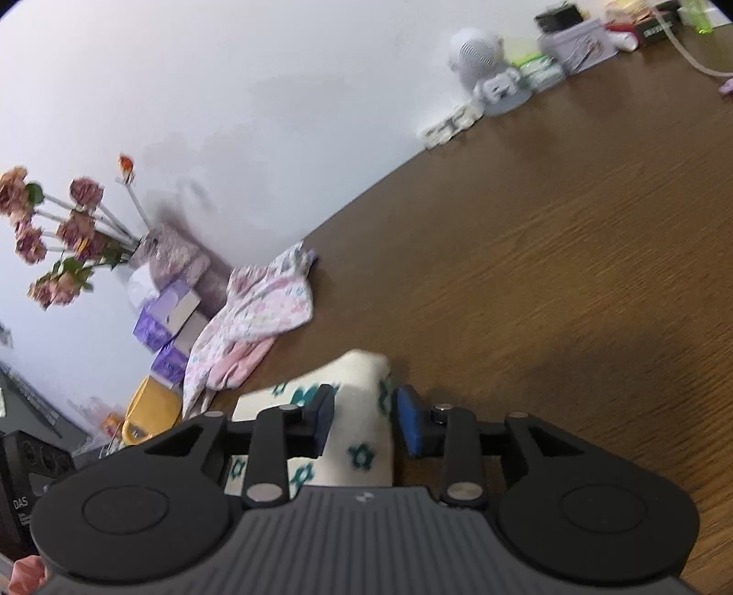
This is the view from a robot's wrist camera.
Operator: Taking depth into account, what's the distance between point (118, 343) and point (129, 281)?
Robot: 64.0 cm
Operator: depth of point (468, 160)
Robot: 37.0 cm
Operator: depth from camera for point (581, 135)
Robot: 24.2 cm
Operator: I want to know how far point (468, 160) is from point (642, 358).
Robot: 32.5 cm
